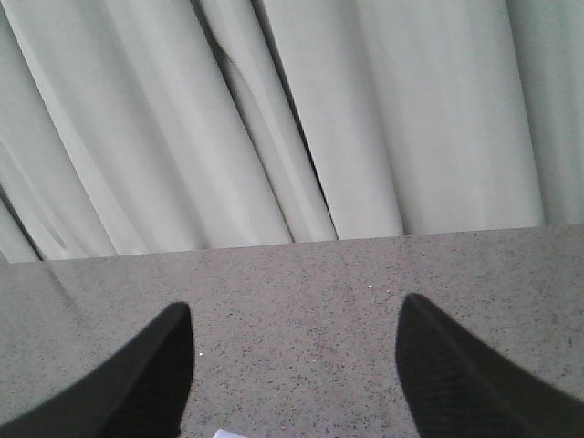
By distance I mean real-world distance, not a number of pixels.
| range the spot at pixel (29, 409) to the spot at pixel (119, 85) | 44 cm |
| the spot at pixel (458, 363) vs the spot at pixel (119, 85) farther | the spot at pixel (119, 85) |
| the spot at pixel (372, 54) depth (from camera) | 54 cm |
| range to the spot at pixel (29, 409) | 52 cm |
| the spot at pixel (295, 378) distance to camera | 44 cm |
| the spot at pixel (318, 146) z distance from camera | 58 cm |
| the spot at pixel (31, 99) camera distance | 72 cm |
